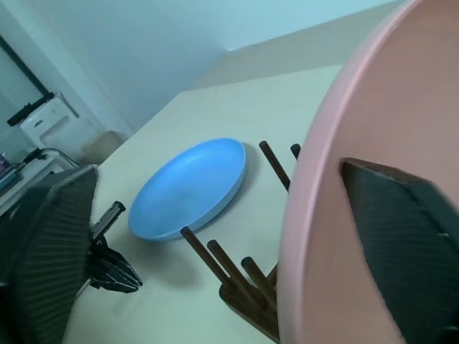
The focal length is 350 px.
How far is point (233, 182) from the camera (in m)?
0.459
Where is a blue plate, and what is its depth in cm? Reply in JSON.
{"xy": [193, 187], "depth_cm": 51.5}
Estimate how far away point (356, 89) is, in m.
0.093
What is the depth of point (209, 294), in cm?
35.5
